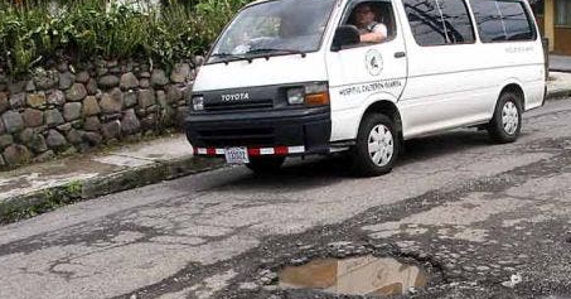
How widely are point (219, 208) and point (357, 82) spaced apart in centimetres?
194

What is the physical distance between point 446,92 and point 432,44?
60 cm

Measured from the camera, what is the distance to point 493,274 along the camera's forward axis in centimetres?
586

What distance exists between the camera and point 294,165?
10530mm

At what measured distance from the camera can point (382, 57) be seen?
9413 millimetres

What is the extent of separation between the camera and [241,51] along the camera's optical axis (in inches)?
373

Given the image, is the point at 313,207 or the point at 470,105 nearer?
the point at 313,207

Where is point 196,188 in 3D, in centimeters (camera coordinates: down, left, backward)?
(42, 93, -967)

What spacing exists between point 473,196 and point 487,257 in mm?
2087

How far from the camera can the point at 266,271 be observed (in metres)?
6.16

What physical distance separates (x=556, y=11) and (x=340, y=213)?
34.7 metres

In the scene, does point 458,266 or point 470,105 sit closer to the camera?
point 458,266

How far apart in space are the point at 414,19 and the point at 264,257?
4.40 meters

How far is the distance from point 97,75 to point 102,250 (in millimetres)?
5219

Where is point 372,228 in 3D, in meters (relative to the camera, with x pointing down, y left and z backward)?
(0.63, -0.69, -7.11)

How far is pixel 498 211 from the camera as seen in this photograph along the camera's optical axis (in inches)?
300

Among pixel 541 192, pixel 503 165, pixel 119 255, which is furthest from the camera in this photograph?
pixel 503 165

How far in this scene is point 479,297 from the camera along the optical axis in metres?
5.44

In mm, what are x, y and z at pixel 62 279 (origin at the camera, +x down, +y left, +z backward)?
(901, 1526, -6410)

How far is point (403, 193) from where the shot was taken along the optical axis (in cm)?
846

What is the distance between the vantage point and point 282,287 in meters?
5.84

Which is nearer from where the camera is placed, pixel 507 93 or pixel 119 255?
pixel 119 255

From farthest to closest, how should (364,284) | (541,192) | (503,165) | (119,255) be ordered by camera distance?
(503,165)
(541,192)
(119,255)
(364,284)
